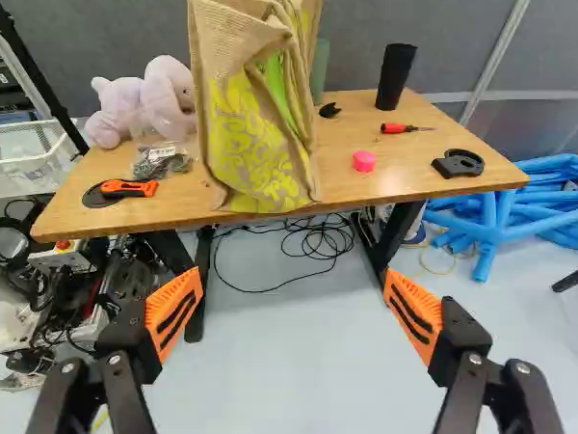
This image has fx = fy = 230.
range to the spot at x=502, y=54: 1044 mm
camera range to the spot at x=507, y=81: 1140 mm
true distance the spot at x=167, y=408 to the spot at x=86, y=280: 526 mm
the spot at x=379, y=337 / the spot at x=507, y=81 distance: 1410 mm
